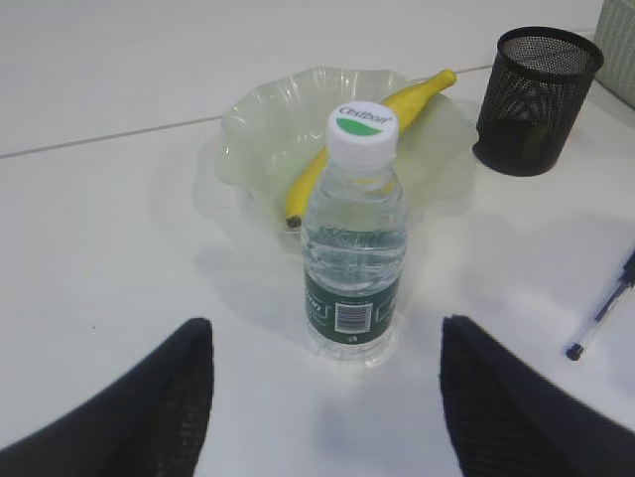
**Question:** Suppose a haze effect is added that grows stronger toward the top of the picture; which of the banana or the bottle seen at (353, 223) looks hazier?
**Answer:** the banana

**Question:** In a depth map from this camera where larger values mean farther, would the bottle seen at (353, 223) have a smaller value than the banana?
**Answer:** yes

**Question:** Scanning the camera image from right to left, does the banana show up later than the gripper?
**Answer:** no

